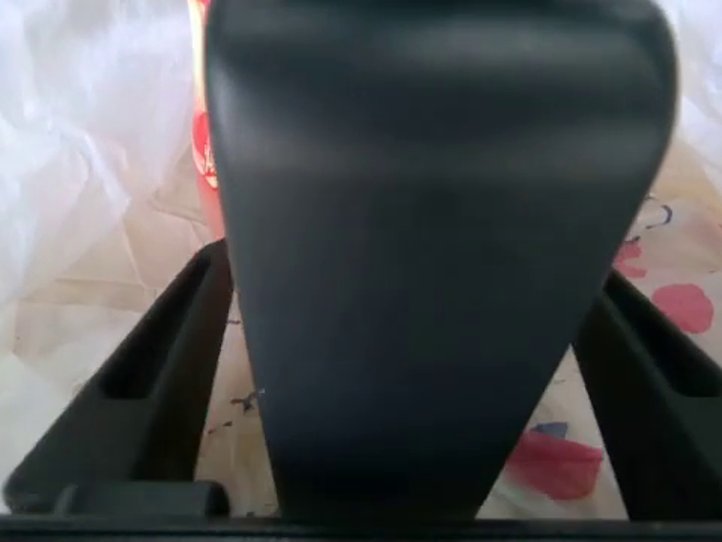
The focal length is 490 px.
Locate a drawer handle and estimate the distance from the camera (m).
No drawer handle in view, so I can't say.
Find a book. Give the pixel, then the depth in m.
I'd need a view that shows the book, and this one doesn't.
